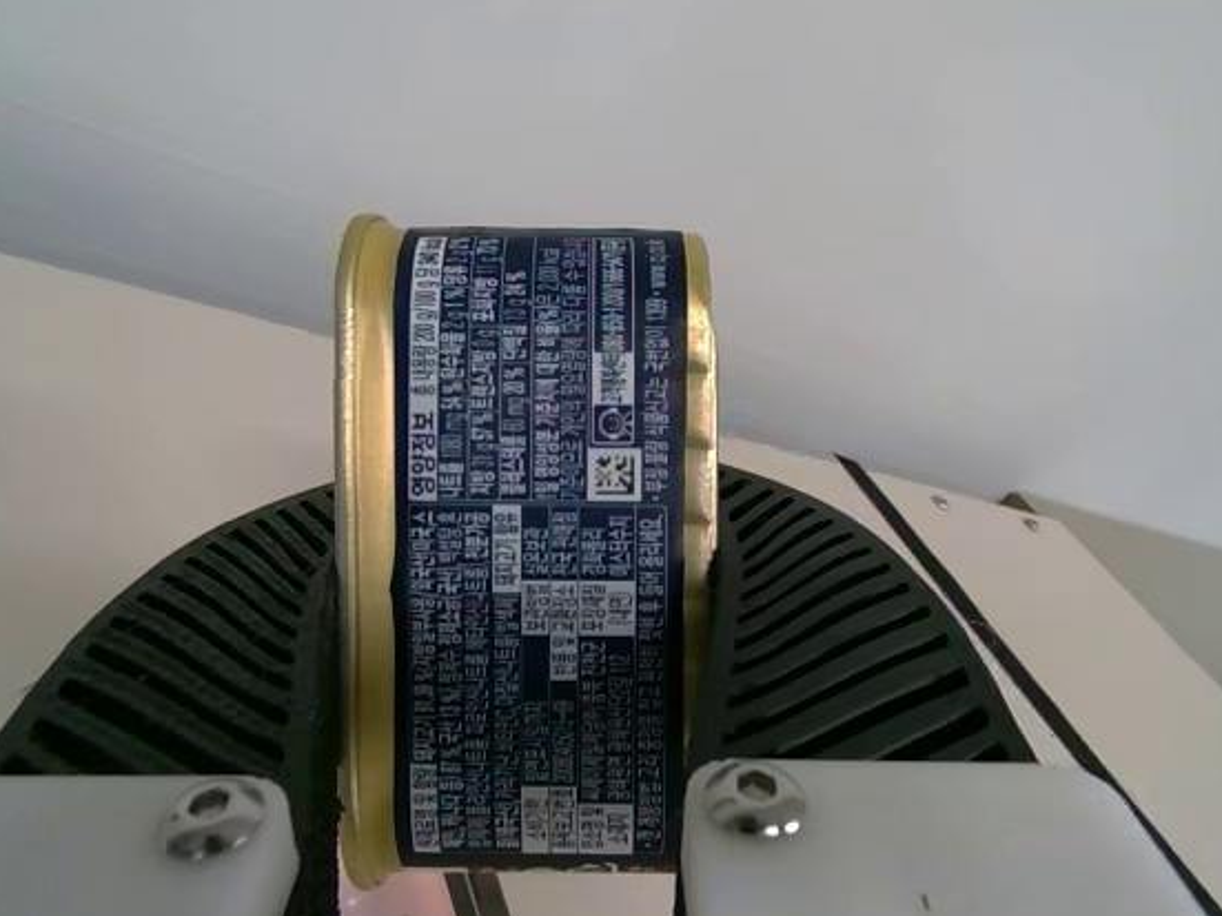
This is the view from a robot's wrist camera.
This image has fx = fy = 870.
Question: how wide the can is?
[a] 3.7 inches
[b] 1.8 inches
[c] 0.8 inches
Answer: b

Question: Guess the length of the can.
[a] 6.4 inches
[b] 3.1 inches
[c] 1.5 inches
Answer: b

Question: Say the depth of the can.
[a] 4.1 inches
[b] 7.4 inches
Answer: a

